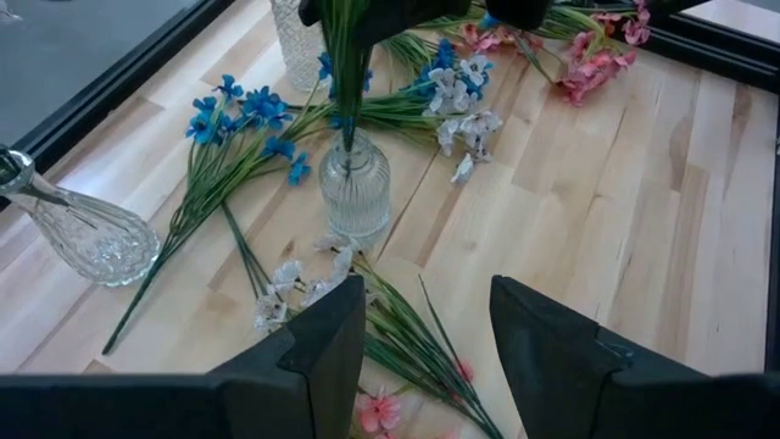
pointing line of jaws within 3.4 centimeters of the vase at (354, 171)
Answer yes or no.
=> No.
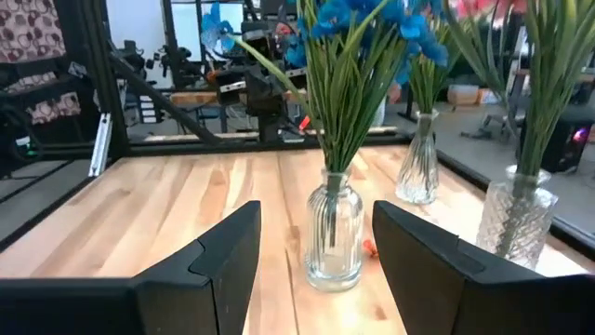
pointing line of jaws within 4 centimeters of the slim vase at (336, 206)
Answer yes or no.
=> No.
